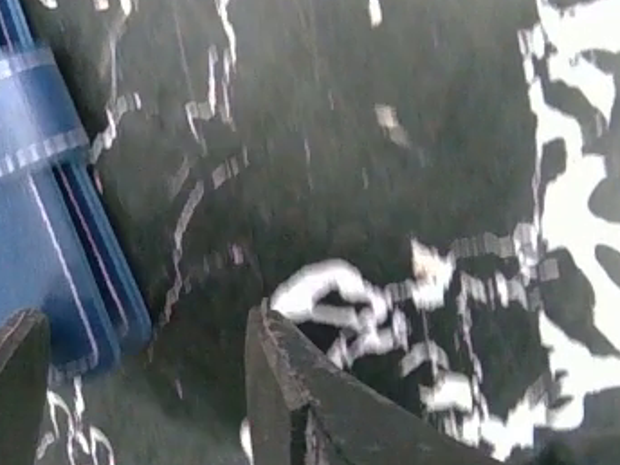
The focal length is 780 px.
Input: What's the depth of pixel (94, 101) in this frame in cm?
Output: 15.3
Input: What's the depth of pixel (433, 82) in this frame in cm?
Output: 13.3
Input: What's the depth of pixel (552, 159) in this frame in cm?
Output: 13.1
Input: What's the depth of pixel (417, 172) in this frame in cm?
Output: 13.8
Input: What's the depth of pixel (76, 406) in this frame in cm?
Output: 17.3
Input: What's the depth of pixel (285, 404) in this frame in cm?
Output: 9.6
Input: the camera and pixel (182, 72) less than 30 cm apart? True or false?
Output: True.
